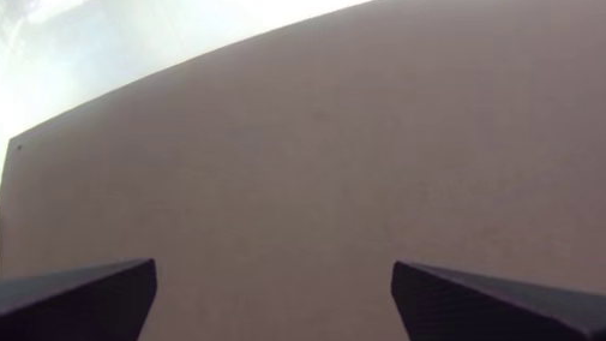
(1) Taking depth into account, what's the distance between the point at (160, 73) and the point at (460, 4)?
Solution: About 35.8 centimetres
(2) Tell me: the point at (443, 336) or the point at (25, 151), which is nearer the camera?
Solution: The point at (443, 336)
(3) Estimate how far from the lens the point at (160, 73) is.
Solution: About 43.8 centimetres
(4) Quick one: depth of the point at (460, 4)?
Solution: About 43.6 centimetres
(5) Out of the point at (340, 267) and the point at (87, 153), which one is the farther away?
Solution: The point at (87, 153)
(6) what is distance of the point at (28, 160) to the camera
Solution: About 39.5 centimetres
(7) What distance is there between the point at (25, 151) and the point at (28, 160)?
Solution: About 1.9 centimetres
